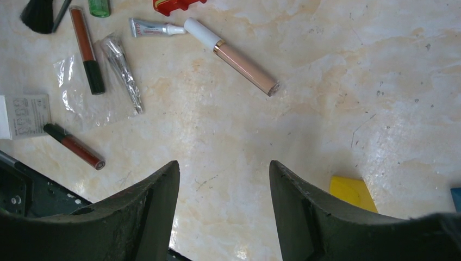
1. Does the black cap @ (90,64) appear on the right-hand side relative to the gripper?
No
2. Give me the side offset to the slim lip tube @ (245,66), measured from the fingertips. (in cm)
Right: 1.7 cm
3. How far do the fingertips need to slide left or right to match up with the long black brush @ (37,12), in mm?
Left: 238 mm
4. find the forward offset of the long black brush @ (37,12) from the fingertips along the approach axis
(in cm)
22.4 cm
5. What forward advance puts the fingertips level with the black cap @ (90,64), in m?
0.155 m
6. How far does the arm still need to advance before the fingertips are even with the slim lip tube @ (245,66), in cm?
9.3 cm
